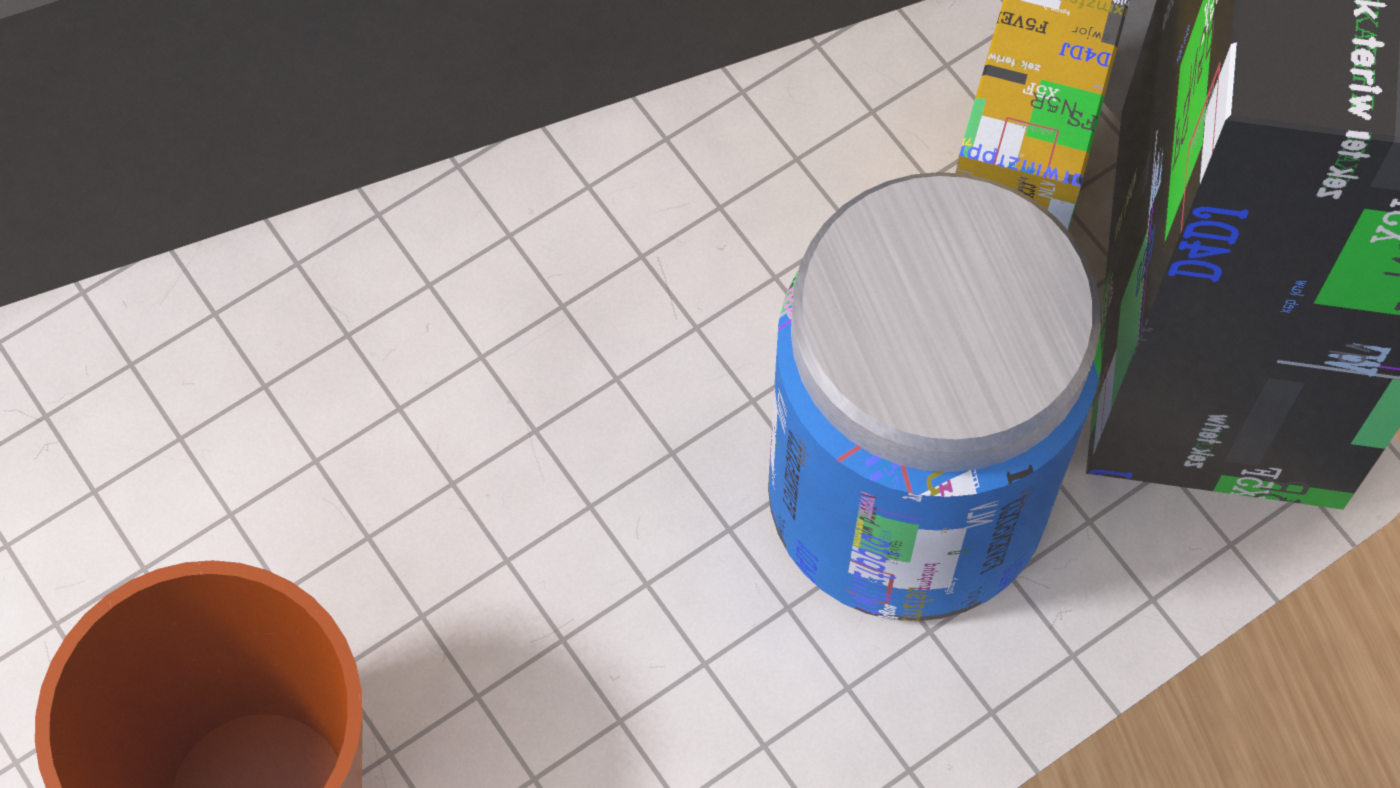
Please determine how far apart the spot at column 733, row 102 and the jar located at column 929, row 393 are.
=> 17.5 centimeters
camera to the jar located at column 929, row 393 distance pls
=> 49.8 centimeters
Estimate the real-world distance between the spot at column 330, row 650 and the spot at column 257, row 557.
=> 9.0 centimeters
what depth is the spot at column 733, row 102 at
=> 65.1 centimeters
distance camera the spot at column 836, row 195
=> 64.0 centimeters
Give me the range from the camera to the spot at column 128, row 93.
=> 56.5 centimeters
What's the camera's distance to the spot at column 330, row 650?
=> 51.9 centimeters
